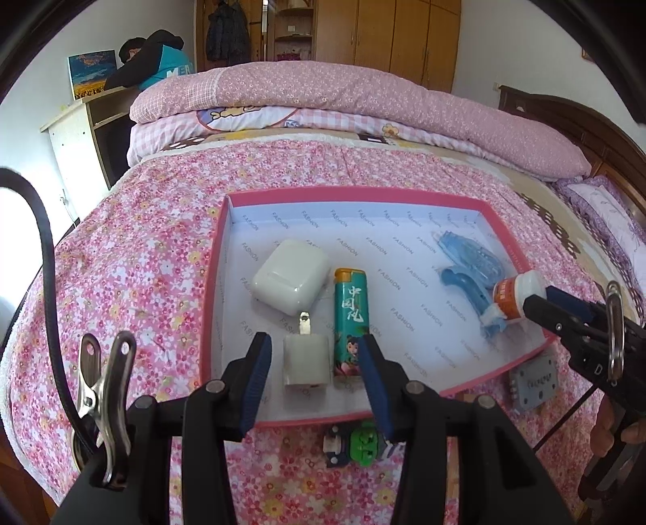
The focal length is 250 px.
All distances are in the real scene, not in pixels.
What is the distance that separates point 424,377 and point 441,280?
8.7cm

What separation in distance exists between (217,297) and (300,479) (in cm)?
12.8

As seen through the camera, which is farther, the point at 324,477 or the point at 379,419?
the point at 324,477

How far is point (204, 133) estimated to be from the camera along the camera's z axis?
53.5cm

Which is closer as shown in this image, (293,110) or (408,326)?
(408,326)

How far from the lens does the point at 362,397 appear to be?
0.452 feet

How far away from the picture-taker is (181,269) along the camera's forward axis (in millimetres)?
182

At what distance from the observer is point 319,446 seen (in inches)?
4.77

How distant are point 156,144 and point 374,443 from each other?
30.61 inches

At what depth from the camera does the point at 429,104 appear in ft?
1.77

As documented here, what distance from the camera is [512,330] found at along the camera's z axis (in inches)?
6.63

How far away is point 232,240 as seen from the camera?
7.88 inches

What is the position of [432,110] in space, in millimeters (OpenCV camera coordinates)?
(350, -481, 540)

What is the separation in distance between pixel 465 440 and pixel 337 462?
0.09 m

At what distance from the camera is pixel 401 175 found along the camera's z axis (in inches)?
14.55

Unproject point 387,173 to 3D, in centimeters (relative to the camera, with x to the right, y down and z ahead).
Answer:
(12.1, -16.5, 36.4)

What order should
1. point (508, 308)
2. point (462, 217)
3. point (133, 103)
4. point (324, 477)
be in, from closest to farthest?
point (324, 477)
point (508, 308)
point (462, 217)
point (133, 103)

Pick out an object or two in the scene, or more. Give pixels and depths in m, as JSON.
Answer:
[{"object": "green lighter", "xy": [350, 319], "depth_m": 0.156}, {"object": "white earbud case", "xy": [291, 276], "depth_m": 0.160}, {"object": "pink-rimmed box", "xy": [218, 250], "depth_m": 0.166}, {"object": "white charger plug", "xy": [307, 359], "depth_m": 0.126}]
